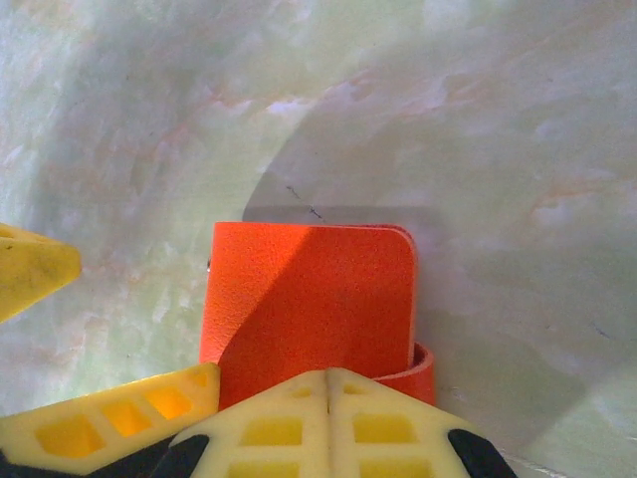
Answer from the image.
Which is farther away in this picture, the card holder seen at 309,299 or the surface at 403,441?
[a] the surface at 403,441 [b] the card holder seen at 309,299
[b]

Which is at less depth: the surface at 421,52 or the surface at 594,423?
[a] the surface at 421,52 [b] the surface at 594,423
[b]

ok so the surface at 360,379 and the surface at 302,317, which one is further away from the camera in this shot
[a] the surface at 302,317 [b] the surface at 360,379
[a]

Guess how far the surface at 441,16 is from the lens.
[a] 16.7 centimeters [b] 10.9 centimeters [c] 7.2 centimeters [d] 25.5 centimeters
[b]

Depth estimate for the surface at 356,427, please.
[a] 6.9 centimeters [b] 9.9 centimeters [c] 4.8 centimeters [d] 3.3 centimeters
[a]

how far between the card holder seen at 309,299 and the surface at 403,441
[a] 2.9 centimeters [b] 4.4 centimeters
[b]

